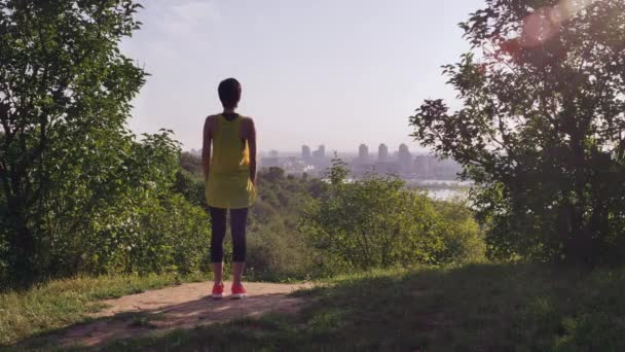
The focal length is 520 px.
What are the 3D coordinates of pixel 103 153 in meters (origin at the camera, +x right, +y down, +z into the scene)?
(-3.38, -0.36, 8.39)

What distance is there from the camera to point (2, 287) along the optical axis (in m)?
7.52

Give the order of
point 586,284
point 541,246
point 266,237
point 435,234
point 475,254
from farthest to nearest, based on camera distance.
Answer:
point 266,237
point 475,254
point 435,234
point 541,246
point 586,284

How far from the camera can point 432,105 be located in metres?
8.06

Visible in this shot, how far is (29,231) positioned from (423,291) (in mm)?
6214

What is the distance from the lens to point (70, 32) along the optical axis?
8273 mm

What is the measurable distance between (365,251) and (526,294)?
46.9ft

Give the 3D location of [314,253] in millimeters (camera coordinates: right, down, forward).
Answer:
(78, 3933, 26312)

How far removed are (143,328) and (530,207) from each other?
16.4 feet

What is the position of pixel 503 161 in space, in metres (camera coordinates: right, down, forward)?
(2.72, -0.21, 7.41)

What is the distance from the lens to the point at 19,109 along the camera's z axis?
8047 millimetres

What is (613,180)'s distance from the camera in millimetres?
6668

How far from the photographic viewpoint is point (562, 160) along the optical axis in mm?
6859

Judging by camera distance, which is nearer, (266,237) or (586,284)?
(586,284)

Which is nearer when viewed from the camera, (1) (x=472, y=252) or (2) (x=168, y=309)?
(2) (x=168, y=309)

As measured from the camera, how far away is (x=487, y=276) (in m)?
6.73

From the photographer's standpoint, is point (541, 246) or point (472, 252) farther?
point (472, 252)

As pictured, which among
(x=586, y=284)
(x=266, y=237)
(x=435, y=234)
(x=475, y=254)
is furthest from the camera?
(x=266, y=237)

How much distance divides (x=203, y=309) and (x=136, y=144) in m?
4.49

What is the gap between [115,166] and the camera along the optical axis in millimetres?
8672

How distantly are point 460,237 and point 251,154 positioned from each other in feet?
88.0

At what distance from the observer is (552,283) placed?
604 centimetres

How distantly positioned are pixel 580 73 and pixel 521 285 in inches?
123
